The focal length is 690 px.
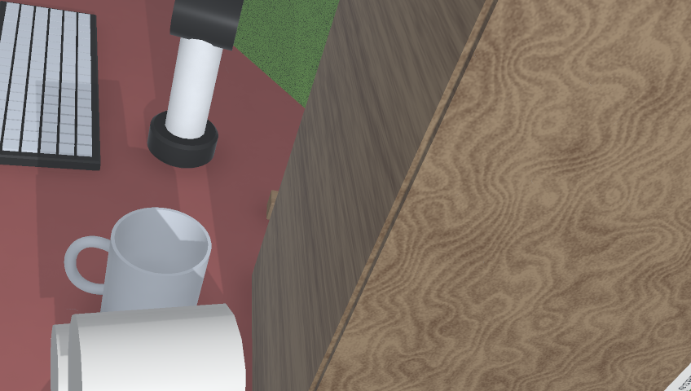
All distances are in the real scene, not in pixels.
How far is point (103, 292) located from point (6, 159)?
230mm

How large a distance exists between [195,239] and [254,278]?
0.337ft

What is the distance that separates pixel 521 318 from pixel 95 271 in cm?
44.1

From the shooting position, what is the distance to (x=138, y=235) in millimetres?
644

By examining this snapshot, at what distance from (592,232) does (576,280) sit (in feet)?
0.125

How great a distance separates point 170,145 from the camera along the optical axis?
824mm

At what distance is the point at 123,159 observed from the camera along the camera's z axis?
828 mm

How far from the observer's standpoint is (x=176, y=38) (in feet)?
3.568

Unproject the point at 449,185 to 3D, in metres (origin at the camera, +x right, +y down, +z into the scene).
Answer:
(0.052, -0.005, 0.347)

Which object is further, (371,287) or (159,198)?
(159,198)

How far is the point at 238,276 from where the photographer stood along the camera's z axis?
29.06 inches

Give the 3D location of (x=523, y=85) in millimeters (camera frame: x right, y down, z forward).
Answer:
(81, -50, 314)

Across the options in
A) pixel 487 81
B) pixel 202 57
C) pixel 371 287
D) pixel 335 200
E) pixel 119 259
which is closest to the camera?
pixel 487 81

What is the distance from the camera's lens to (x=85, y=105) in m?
0.857

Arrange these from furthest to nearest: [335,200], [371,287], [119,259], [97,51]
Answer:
1. [97,51]
2. [119,259]
3. [335,200]
4. [371,287]

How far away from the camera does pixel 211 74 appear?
2.601 feet

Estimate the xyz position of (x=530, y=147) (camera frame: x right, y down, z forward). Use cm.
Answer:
(9.0, -2.3, 33.7)

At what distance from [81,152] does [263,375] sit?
361mm

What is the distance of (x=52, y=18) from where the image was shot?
3.248ft

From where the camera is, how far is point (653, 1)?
0.964 ft

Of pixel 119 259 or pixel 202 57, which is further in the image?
pixel 202 57

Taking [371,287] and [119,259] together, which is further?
[119,259]

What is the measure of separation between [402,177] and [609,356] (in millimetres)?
215
